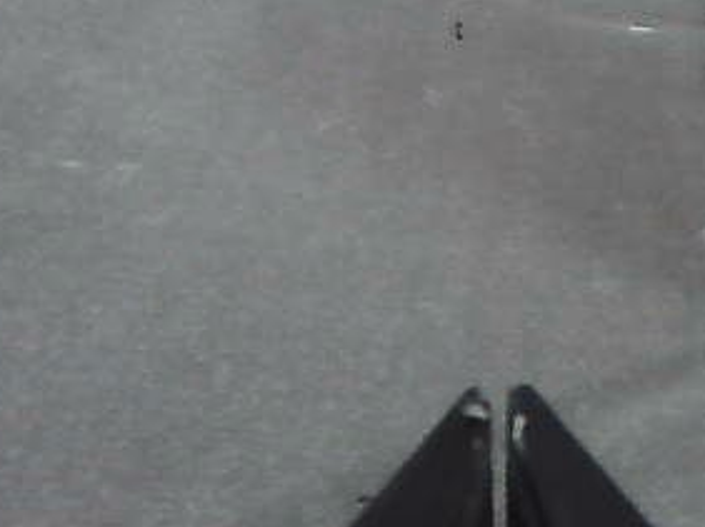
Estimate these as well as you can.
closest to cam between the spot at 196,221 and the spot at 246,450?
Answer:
The spot at 246,450
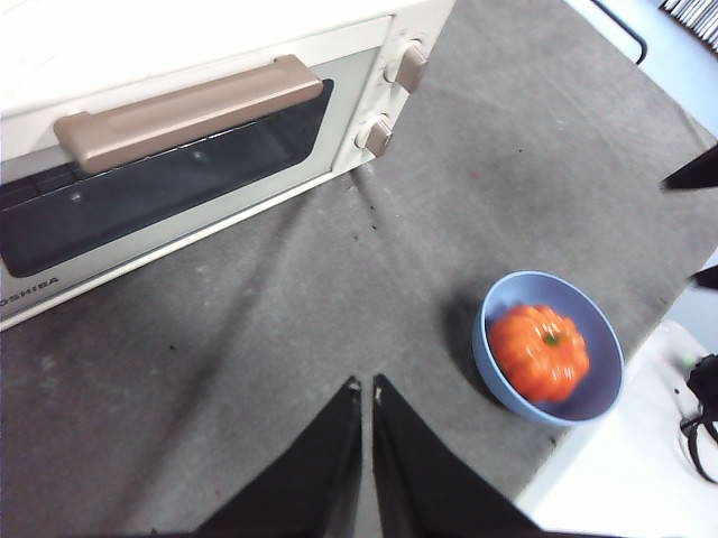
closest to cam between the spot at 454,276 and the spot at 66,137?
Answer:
The spot at 66,137
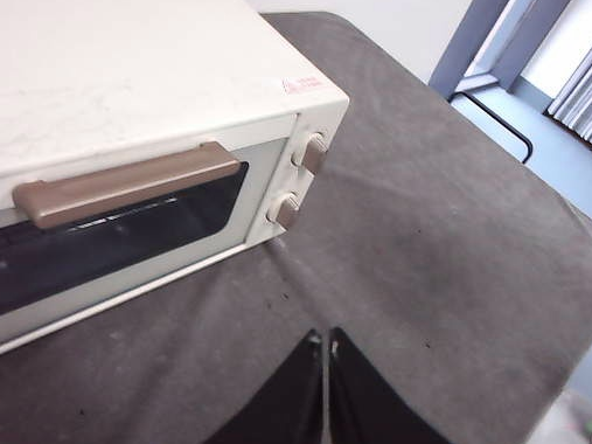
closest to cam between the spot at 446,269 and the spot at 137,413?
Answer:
The spot at 137,413
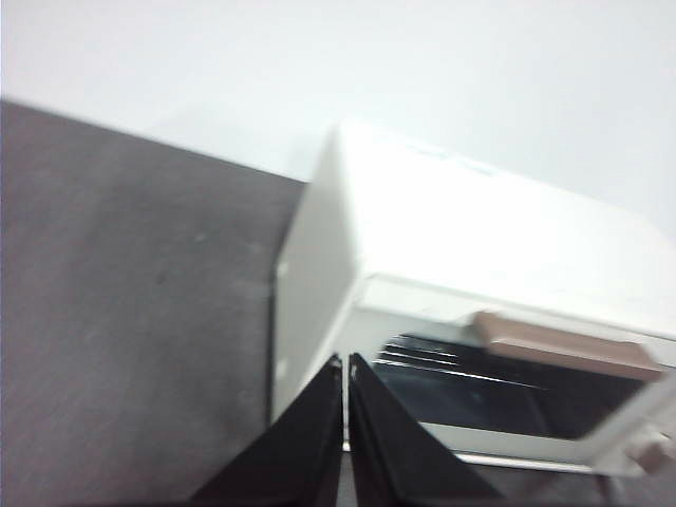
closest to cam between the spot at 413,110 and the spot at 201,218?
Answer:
The spot at 201,218
